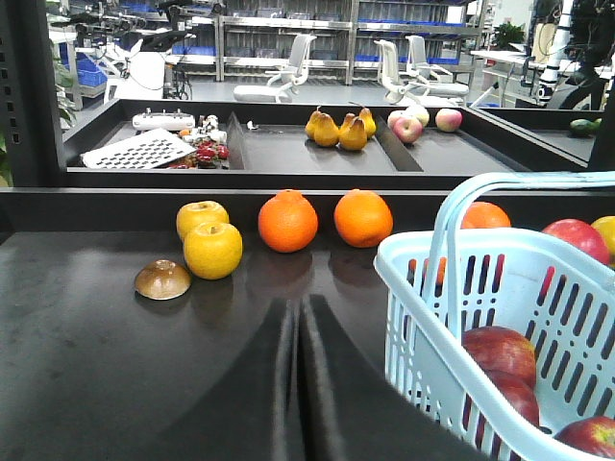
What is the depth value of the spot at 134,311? 57.8 cm
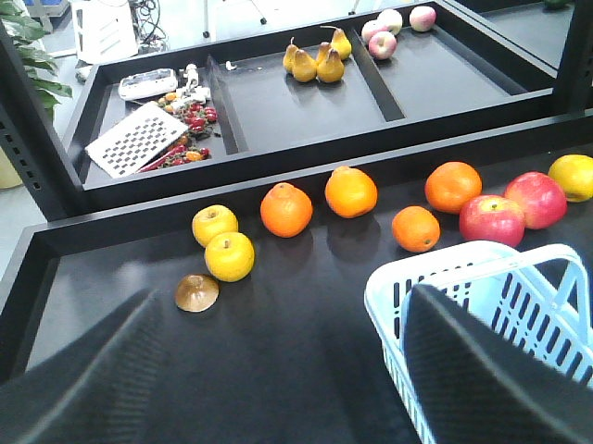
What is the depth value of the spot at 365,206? 79.6 cm
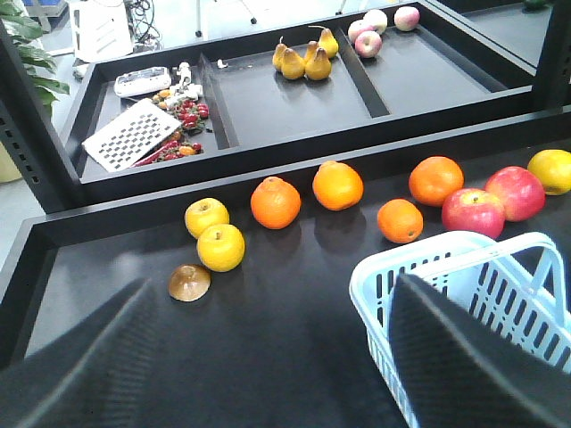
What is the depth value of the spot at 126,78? 133.4 cm
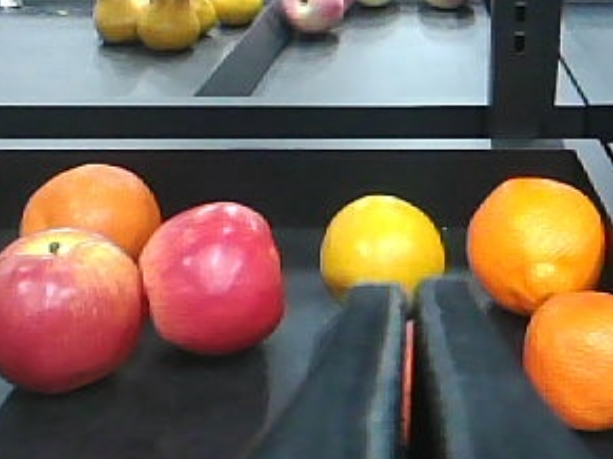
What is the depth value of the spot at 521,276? 66.5 cm
